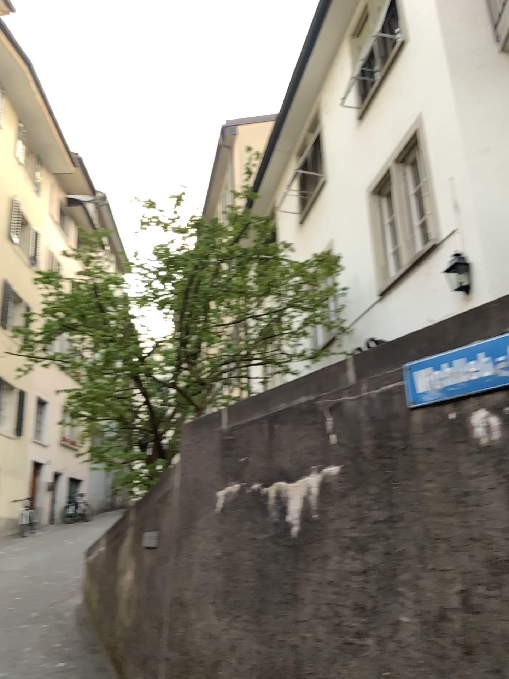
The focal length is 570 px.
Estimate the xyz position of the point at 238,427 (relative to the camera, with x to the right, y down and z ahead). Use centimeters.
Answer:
(-11, 58, 370)

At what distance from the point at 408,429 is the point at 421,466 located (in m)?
0.18

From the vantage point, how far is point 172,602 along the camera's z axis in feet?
12.8

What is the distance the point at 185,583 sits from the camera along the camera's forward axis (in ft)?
12.5

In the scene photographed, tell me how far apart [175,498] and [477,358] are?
267 cm

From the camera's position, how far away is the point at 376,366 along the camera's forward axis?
109 inches

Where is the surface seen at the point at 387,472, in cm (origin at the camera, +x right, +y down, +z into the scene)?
(60, 62, 261)

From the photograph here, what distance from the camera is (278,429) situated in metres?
3.35

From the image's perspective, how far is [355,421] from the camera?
285cm

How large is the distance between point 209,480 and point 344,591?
1446mm

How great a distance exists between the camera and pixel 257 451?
3484mm

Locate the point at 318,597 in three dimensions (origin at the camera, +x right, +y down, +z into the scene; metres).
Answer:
(0.30, 1.26, 2.76)

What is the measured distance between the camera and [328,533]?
9.21 feet

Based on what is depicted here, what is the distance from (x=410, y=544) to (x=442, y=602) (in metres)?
0.25

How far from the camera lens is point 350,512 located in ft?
8.95

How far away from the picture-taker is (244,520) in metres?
3.42
